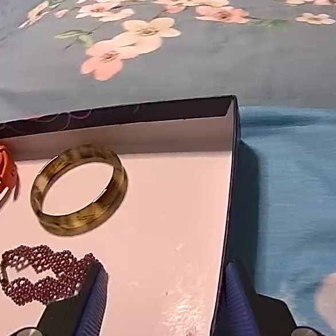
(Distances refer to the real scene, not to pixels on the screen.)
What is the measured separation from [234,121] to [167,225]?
0.213 feet

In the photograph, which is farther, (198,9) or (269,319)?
(198,9)

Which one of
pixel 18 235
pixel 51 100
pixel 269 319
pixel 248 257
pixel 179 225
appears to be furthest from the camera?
pixel 51 100

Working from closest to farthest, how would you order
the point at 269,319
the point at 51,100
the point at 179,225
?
the point at 269,319
the point at 179,225
the point at 51,100

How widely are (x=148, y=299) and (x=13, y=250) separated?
9.4 cm

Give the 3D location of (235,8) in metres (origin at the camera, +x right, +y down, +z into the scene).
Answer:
(0.112, -0.266, 0.538)

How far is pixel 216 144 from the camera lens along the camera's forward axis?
20.5 cm

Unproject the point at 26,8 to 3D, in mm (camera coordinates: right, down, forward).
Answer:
(-406, -465, 887)

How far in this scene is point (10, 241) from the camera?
20.0cm

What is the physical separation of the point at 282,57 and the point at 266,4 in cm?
23.2

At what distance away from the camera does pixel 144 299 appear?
154 mm

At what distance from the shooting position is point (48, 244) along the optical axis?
191 mm

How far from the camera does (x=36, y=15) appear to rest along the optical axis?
0.74m

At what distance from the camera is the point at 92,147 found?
0.23 m

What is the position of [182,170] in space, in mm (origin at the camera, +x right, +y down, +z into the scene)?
(8, 1, 203)

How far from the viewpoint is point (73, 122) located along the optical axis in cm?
22.7

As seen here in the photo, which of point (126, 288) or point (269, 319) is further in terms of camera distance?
point (126, 288)

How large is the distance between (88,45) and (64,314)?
0.46 metres

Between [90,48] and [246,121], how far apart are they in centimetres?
33.6

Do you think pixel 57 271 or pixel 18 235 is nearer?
pixel 57 271

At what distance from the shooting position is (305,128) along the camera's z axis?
0.20 meters

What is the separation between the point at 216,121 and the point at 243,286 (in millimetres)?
117

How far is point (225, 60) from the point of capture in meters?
0.40
